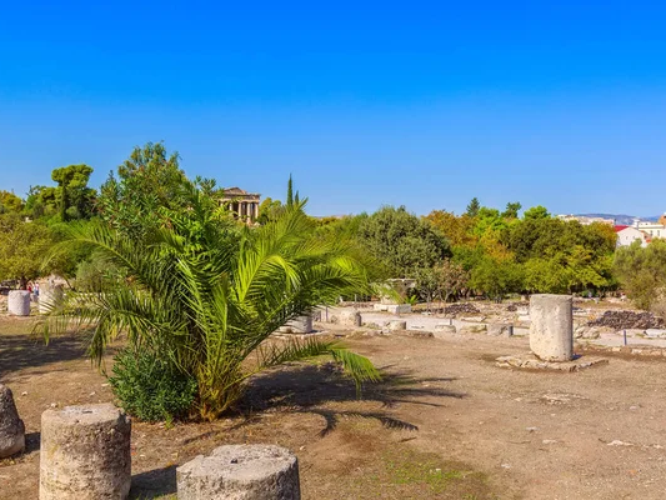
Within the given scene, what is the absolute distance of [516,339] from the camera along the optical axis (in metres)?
19.3

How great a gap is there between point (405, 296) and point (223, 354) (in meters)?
27.9

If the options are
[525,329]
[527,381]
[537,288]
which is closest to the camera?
[527,381]

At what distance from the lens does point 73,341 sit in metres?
17.5

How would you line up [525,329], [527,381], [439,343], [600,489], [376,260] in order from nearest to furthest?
[600,489] < [376,260] < [527,381] < [439,343] < [525,329]

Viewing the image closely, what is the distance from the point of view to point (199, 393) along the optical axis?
9.29m

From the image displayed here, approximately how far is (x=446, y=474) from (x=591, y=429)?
9.55ft

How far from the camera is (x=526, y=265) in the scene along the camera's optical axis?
44.5 metres

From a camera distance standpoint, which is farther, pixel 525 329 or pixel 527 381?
pixel 525 329

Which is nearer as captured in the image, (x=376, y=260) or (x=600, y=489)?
(x=600, y=489)

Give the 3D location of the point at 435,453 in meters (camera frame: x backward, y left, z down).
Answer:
(-8.11, -1.24, 2.46)

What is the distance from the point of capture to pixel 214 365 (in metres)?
9.01

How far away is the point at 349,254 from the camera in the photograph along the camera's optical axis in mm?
9401

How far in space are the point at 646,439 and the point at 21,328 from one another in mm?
18001

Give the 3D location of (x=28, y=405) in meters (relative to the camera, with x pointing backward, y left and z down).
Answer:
(-10.49, 4.80, 2.45)

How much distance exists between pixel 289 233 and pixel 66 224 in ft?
9.97

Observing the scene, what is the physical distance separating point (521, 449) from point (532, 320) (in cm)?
679

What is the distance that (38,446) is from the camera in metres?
8.35

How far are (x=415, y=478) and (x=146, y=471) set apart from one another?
117 inches

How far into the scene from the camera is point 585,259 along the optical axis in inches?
1823

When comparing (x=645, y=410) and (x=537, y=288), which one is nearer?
(x=645, y=410)

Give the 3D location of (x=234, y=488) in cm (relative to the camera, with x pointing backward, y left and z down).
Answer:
(-476, 70, 169)

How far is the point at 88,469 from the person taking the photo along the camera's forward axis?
248 inches
